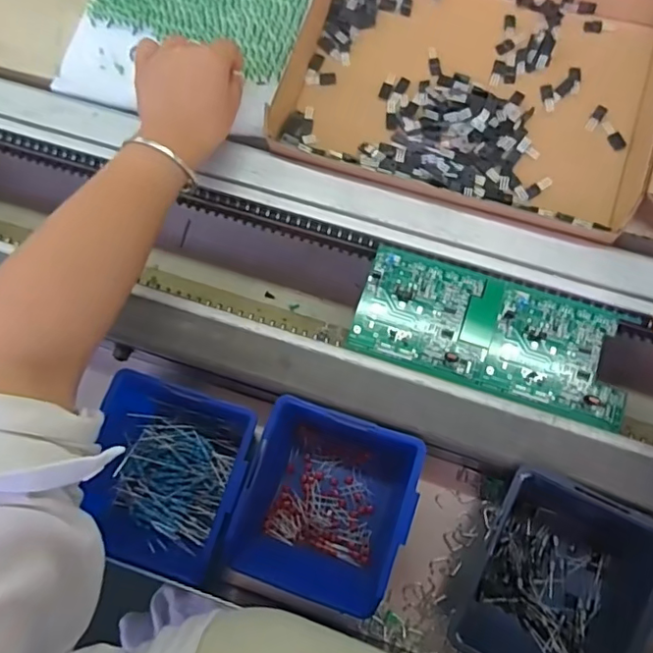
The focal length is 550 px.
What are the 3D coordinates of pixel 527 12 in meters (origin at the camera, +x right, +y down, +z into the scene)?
(0.189, -0.294, 0.513)

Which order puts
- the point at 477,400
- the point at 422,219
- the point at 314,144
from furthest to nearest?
1. the point at 314,144
2. the point at 422,219
3. the point at 477,400

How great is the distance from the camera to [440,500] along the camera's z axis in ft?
1.475

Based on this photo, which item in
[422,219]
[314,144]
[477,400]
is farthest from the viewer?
[314,144]

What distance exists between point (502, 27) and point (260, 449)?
0.440 metres

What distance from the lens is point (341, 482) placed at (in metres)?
0.456

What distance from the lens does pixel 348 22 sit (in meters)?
0.525

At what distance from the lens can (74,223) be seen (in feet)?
1.212

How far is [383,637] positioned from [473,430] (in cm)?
17.7

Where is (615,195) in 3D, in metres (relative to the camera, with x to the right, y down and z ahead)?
(0.250, -0.113, 0.466)

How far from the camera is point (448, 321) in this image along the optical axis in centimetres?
44.6

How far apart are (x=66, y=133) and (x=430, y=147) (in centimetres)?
34.6

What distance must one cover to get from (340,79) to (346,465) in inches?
13.95

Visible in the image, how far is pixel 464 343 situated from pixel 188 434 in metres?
0.240

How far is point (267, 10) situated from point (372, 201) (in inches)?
9.04

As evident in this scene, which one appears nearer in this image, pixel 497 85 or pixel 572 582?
pixel 572 582

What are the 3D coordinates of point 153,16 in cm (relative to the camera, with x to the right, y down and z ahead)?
(-16.7, -30.1, 55.2)

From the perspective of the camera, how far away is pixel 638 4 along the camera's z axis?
1.639ft

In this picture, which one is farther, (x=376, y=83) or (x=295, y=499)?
(x=376, y=83)

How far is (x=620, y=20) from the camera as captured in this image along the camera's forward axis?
0.501 meters

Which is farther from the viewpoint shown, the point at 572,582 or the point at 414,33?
the point at 414,33

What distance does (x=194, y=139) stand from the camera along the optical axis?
1.438ft

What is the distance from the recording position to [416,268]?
1.517 feet
